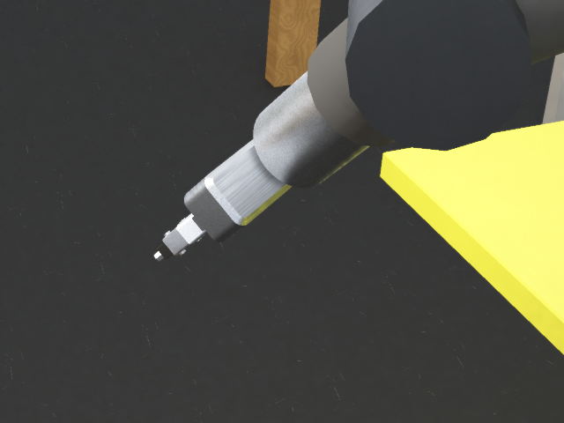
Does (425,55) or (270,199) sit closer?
(425,55)

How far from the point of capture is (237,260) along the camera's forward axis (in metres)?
2.211

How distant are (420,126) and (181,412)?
1.278m

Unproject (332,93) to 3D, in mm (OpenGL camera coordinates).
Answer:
(26, 61, -698)

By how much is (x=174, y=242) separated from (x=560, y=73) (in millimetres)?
1931

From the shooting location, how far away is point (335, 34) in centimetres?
70.1

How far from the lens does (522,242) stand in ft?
3.858

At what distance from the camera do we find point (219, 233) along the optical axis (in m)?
0.767

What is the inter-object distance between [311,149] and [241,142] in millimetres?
1825

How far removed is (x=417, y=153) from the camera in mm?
1303

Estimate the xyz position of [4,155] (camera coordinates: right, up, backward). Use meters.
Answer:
(-0.508, 0.102, -2.455)

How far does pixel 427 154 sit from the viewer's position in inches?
51.30

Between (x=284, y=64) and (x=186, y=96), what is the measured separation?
213 millimetres

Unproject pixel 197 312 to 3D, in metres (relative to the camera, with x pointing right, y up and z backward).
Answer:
(-0.131, -0.156, -2.079)

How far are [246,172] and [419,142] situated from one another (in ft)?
0.463

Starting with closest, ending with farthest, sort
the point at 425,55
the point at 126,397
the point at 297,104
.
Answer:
the point at 425,55, the point at 297,104, the point at 126,397

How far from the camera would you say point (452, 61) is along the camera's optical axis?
63.4 centimetres

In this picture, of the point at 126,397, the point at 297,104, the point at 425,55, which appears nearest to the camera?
the point at 425,55

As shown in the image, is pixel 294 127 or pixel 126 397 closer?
pixel 294 127

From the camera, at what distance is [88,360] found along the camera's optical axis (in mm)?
1957

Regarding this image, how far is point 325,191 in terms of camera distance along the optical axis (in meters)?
2.424

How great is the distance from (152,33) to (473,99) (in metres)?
2.379
